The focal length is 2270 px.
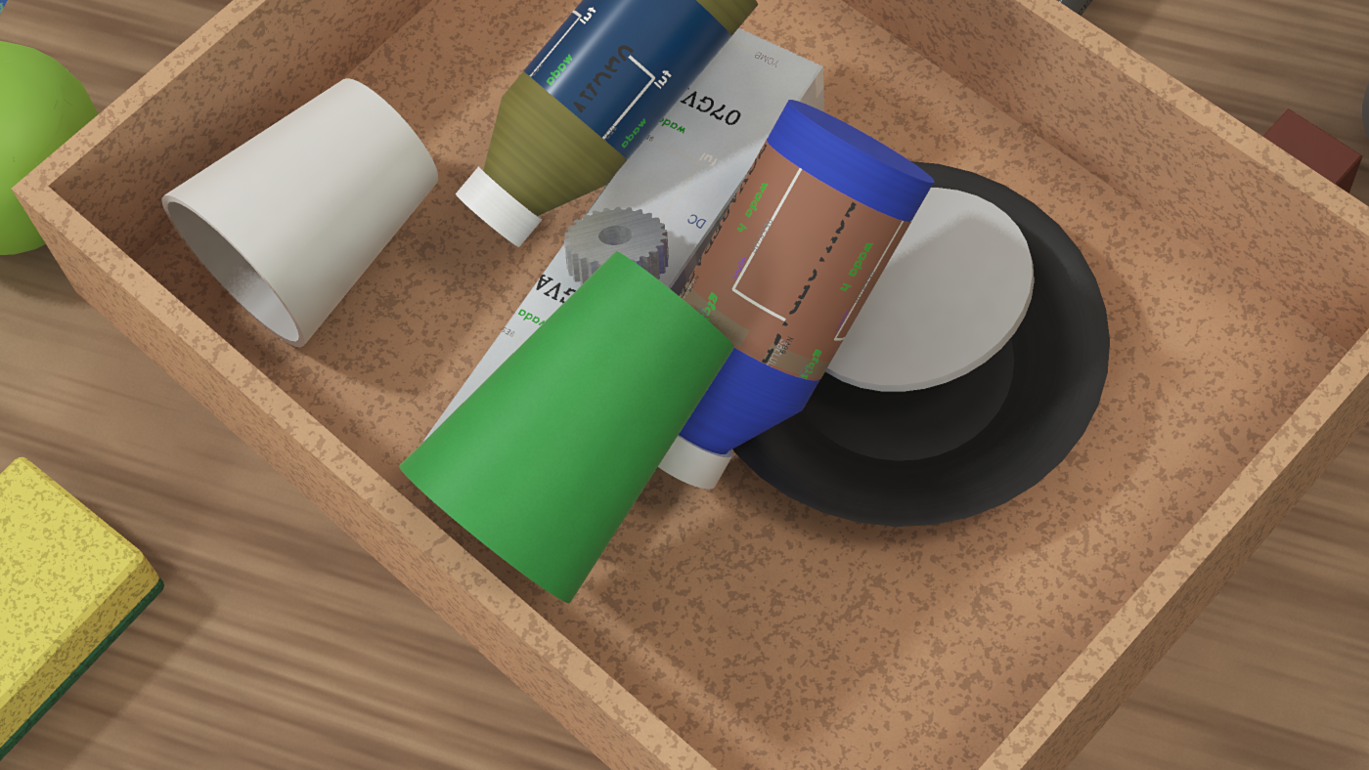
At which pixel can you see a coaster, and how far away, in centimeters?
[940,298], 80.6 centimeters

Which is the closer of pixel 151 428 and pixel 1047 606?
pixel 1047 606

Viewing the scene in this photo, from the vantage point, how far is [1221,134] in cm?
78.0

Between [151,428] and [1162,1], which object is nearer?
[151,428]

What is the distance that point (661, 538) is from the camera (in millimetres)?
804

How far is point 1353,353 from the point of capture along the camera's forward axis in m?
0.739

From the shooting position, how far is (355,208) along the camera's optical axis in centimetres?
81.1

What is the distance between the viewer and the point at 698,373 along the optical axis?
719mm

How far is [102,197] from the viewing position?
0.832 meters

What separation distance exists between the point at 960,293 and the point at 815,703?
15.4 cm

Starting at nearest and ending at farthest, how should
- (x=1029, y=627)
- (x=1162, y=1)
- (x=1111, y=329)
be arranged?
(x=1029, y=627) → (x=1111, y=329) → (x=1162, y=1)

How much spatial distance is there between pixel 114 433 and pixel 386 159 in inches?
5.75

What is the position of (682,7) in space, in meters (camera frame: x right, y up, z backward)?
(-0.001, 0.133, -0.795)

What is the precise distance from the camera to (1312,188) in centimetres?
76.8

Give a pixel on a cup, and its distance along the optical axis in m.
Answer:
(304, 206), 0.801 m

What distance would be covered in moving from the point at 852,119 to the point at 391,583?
253 mm

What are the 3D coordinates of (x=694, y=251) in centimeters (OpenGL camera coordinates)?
(0.4, 4.8, -81.0)

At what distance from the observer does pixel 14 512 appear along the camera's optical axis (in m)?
0.797

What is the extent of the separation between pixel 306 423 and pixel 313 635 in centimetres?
8.9
